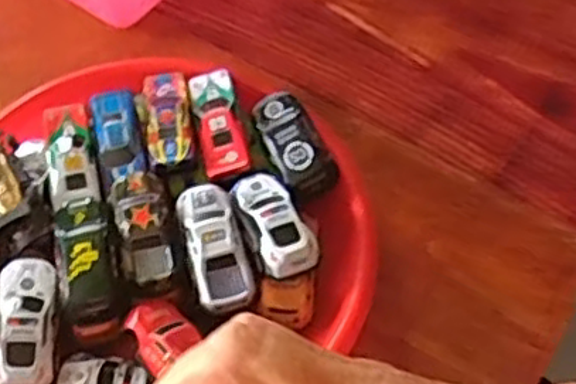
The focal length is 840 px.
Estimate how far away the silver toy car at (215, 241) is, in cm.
41.3
